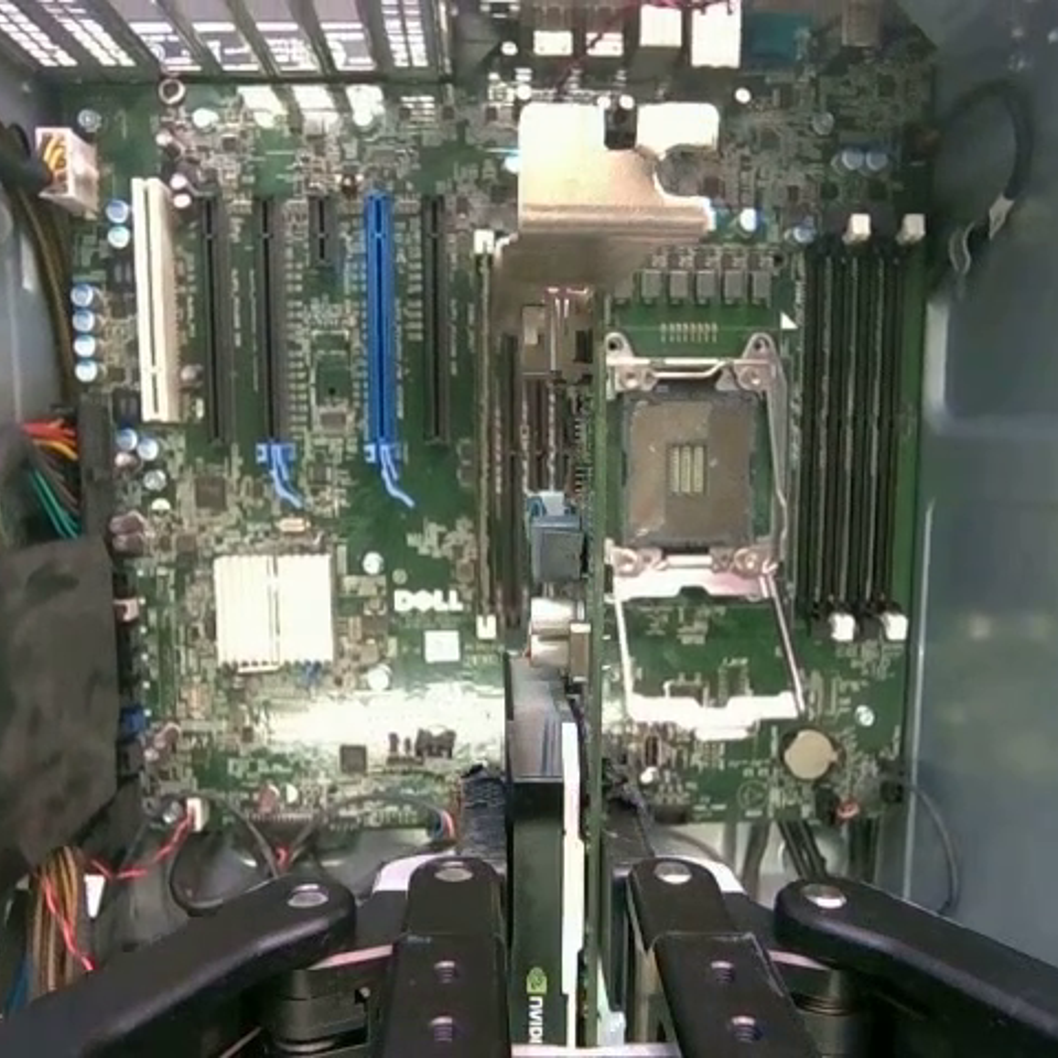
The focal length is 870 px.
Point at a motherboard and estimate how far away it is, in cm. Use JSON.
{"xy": [375, 490], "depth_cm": 33.1}
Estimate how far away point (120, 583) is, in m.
0.327
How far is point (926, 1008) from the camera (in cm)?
8.7
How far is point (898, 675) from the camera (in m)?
0.344
